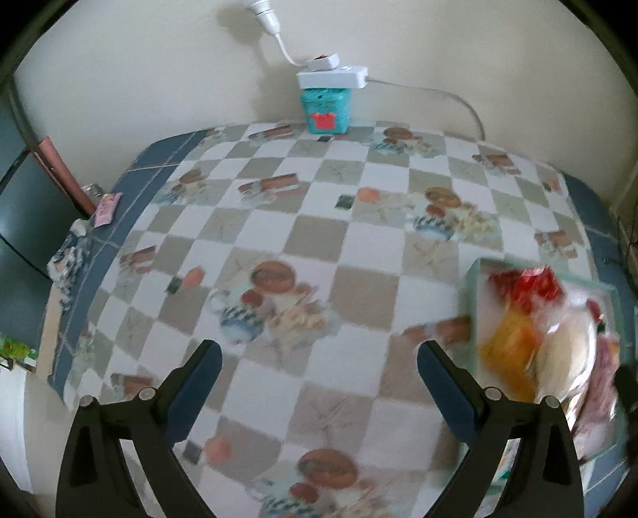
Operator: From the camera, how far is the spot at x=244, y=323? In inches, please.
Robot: It's 9.5 in away.
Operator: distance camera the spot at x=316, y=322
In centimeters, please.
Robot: It's roughly 23.4 cm from the lens.
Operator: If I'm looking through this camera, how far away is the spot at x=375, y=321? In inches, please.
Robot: The spot at x=375, y=321 sits about 8.9 in away.
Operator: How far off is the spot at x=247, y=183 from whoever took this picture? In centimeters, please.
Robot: Somewhere near 35.4 cm.
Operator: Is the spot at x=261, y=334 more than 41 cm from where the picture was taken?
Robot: no
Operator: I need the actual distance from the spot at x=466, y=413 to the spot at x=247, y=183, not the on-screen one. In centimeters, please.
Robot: I'd say 38.4 cm.
